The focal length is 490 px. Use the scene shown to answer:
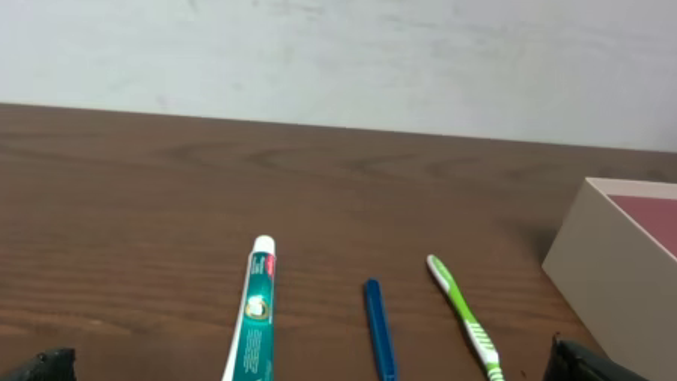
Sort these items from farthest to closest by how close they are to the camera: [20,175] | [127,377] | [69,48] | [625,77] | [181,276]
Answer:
1. [625,77]
2. [69,48]
3. [20,175]
4. [181,276]
5. [127,377]

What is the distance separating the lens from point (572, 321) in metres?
0.385

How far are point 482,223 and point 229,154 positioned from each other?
0.886 ft

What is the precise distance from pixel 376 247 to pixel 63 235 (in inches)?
10.03

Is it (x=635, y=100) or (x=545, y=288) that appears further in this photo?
(x=635, y=100)

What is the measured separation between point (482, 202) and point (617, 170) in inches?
9.92

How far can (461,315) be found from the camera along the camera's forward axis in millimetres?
355

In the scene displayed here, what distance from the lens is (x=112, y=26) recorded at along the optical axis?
0.519 metres

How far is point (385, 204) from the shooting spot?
0.491 metres

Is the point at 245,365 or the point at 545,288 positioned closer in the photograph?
the point at 245,365

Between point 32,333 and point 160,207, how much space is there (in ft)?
0.519

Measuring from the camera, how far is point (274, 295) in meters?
0.352

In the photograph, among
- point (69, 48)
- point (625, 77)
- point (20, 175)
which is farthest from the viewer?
point (625, 77)

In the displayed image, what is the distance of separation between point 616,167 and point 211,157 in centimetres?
51.7

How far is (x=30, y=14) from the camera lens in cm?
49.9

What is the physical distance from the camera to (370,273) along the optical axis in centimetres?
39.3

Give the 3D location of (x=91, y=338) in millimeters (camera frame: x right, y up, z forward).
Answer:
(-153, -91, 289)

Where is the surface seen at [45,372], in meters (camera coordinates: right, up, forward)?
(-0.051, -0.032, 0.080)

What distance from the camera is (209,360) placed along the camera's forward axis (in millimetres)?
293

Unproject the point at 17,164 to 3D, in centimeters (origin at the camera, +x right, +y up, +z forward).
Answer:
(-30.5, 2.4, 43.9)

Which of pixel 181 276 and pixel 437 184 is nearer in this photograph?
pixel 181 276

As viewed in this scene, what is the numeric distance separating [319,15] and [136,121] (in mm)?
244

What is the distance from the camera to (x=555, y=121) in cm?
68.1
